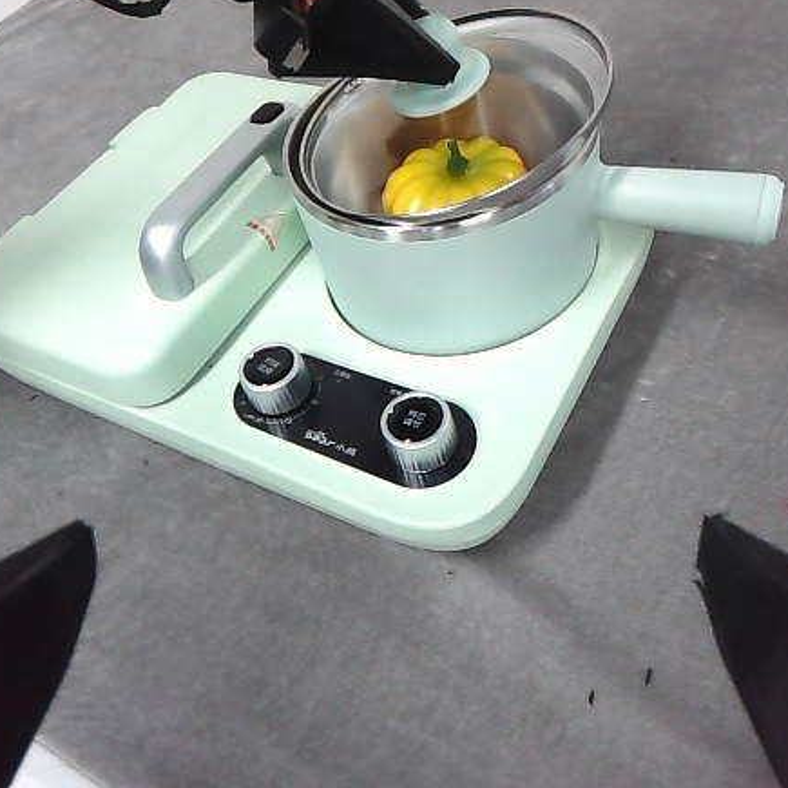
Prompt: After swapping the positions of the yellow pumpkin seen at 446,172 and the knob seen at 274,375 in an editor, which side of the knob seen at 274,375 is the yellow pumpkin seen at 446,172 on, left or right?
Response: Left.

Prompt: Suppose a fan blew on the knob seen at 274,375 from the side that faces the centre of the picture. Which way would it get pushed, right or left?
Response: Left.

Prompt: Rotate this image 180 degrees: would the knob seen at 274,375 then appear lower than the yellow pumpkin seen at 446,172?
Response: No.

